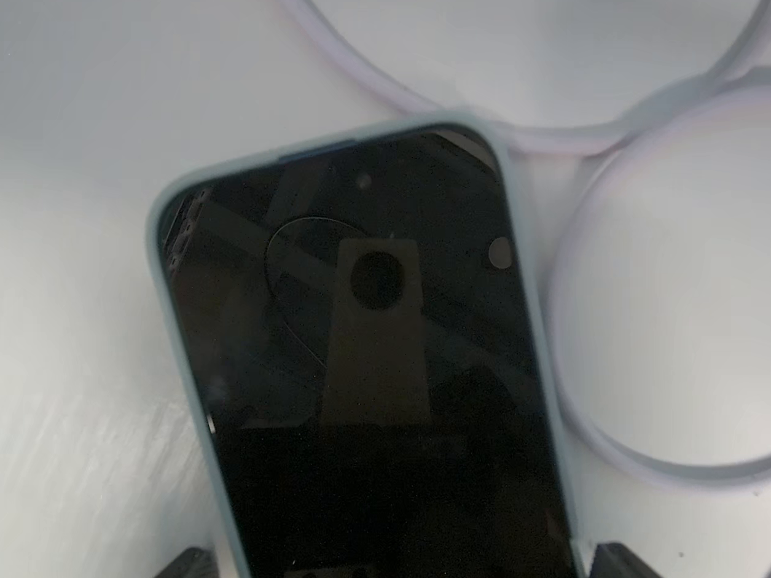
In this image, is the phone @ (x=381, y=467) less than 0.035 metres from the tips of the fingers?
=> yes
